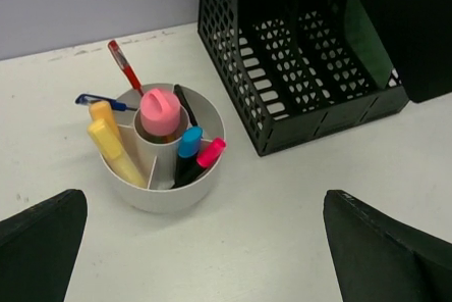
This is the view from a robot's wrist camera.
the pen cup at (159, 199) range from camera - 44.4 cm
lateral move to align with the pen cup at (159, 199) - 6.1 cm left
